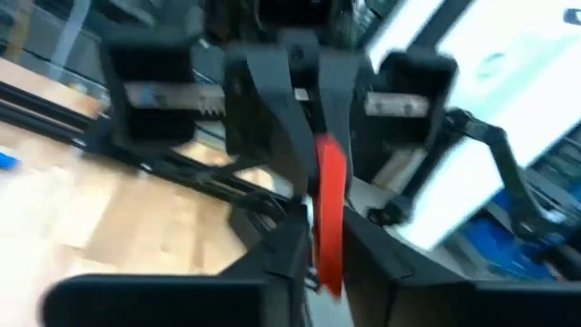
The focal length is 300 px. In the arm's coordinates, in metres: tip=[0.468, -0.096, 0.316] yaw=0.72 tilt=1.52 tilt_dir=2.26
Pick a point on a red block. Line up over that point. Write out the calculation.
Red block: at (331, 259)
Where the gripper would land: below the picture
Gap right in the picture ≈ 0.001 m
Gap up in the picture ≈ -0.023 m, ignoring height (the point only appears above the landing spot because of the viewpoint)
Picture right, in the arm's axes = (cos(yaw), sin(yaw)) = (cos(0.72), sin(0.72)) = (0.752, 0.659)
Picture up, in the arm's axes = (-sin(yaw), cos(yaw)) = (-0.659, 0.752)
Move = gap right × picture right + gap up × picture up = 0.001 × (0.752, 0.659) + (-0.023) × (-0.659, 0.752) = (0.016, -0.017) m
New position = tip + move = (0.468, -0.096) + (0.016, -0.017) = (0.484, -0.113) m
Length of the move = √(0.016² + (-0.017)²) = 0.023 m
Lined up before the move (within 0.02 m)? 0.023 ≥ 0.02, so no
